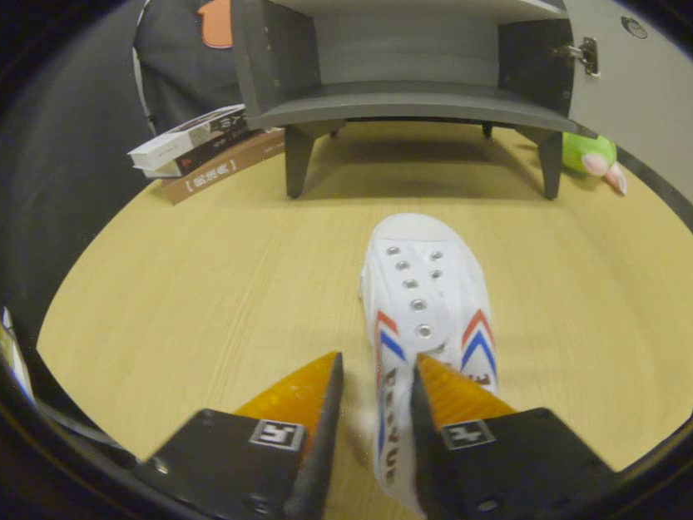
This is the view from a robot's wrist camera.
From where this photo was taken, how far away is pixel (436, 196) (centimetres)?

30.7 cm

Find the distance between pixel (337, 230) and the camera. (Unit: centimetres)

27.5 cm

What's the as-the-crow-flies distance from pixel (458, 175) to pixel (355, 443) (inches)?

14.8 in

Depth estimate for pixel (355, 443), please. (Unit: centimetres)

12.3 cm

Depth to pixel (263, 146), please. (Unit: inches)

17.0 in

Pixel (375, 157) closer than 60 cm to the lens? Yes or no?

yes

